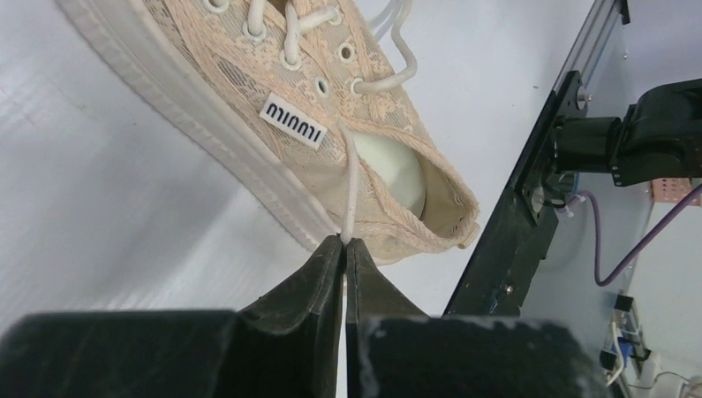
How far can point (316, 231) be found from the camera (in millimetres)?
202

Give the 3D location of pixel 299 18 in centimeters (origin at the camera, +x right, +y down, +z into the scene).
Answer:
(-2.0, -7.2, 15.2)

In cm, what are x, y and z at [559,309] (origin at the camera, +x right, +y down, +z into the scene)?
(29.0, 15.4, 52.1)

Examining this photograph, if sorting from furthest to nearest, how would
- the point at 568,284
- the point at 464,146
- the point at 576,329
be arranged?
the point at 576,329, the point at 568,284, the point at 464,146

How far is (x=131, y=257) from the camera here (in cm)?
16.9

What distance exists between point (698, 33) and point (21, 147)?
0.772 metres

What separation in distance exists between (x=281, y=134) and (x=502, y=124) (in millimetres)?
283

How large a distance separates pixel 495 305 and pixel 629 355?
65.0cm

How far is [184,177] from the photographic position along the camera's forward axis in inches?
7.09

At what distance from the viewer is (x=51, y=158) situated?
147mm

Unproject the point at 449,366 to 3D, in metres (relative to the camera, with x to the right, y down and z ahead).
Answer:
(0.008, 0.014, 0.031)

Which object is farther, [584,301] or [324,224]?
[584,301]

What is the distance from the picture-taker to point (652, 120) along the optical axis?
0.345 m

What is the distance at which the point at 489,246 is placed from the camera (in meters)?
0.372

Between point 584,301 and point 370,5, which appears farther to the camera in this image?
point 584,301

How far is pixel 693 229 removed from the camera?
1.958m

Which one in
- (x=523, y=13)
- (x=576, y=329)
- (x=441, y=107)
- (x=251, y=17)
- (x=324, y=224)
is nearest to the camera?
(x=251, y=17)

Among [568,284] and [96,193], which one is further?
[568,284]

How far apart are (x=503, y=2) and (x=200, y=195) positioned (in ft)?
1.054

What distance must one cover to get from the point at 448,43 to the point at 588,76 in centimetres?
32.0

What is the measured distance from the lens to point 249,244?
0.205 metres

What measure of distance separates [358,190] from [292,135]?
1.47 inches

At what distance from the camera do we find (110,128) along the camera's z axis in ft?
0.521
